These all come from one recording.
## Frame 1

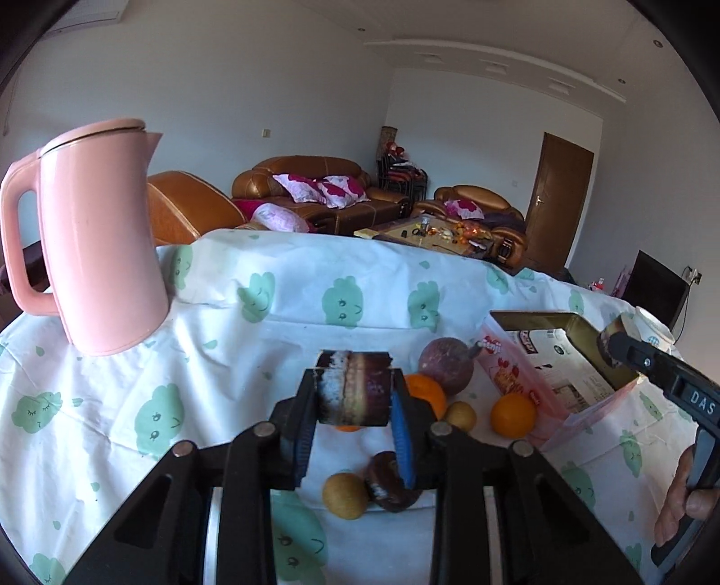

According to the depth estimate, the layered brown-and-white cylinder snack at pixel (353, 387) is 10 cm from the camera.
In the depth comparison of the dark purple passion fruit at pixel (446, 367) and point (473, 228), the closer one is the dark purple passion fruit at pixel (446, 367).
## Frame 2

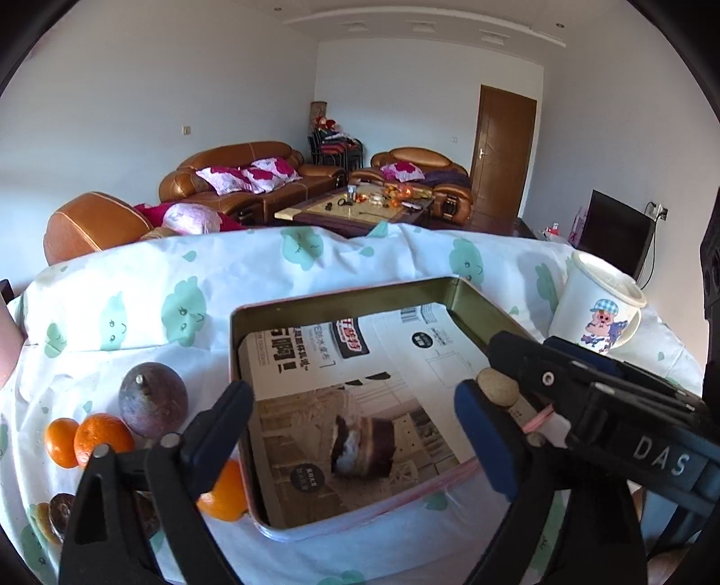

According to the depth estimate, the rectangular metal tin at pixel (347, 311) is 22 cm from the camera.
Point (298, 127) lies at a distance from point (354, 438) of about 443 cm.
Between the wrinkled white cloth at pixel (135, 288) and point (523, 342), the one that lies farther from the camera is the wrinkled white cloth at pixel (135, 288).
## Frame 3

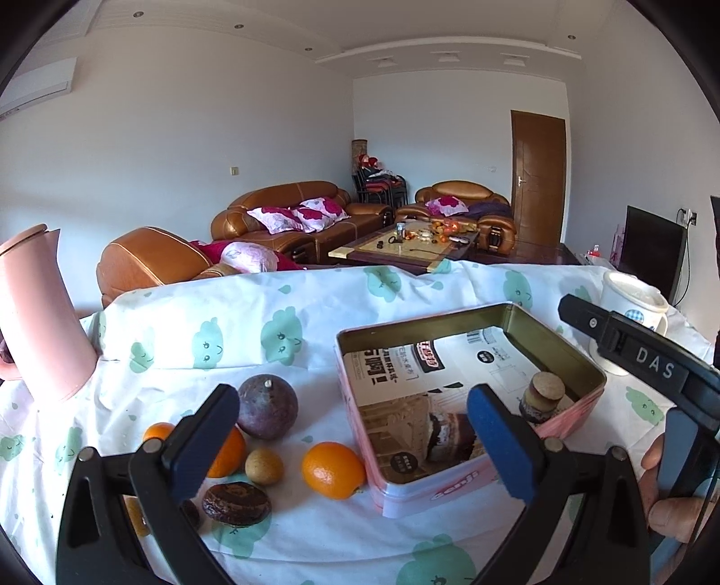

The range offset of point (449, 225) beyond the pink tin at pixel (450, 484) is 187 cm.
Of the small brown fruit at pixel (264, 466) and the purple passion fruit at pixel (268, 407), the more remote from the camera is the purple passion fruit.
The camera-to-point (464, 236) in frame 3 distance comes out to 196 cm.
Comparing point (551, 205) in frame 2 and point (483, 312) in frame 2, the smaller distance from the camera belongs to point (483, 312) in frame 2.
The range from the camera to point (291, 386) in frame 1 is 21 cm.
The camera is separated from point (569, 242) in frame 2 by 173 cm.
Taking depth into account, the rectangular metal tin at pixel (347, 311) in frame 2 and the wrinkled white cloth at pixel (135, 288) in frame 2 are 21 cm apart.
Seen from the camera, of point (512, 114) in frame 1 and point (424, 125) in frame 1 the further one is point (424, 125) in frame 1.
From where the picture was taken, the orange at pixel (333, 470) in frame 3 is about 14 cm away.
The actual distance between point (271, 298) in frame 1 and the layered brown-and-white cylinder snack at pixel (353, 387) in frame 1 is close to 21 cm.
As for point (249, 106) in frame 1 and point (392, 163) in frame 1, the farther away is point (392, 163) in frame 1.
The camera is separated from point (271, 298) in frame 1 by 29 cm.
